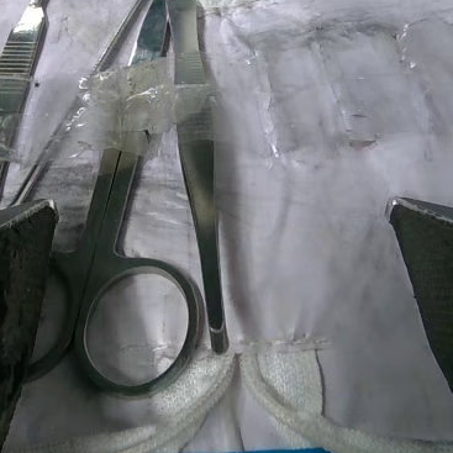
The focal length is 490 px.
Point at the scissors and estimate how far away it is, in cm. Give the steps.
Pixel: (90, 269)
Endpoints: (51, 259), (195, 287)
Size in the image = √((195 − 51)² + (287 − 259)²) = 147 px
Real size ≈ 2.8 cm
Distance from the camera = focal length × real size / size in the image = 490 × 2.8 / 147 = 9.3 cm
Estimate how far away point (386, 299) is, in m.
0.086
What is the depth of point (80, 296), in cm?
8.8
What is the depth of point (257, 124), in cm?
10.8
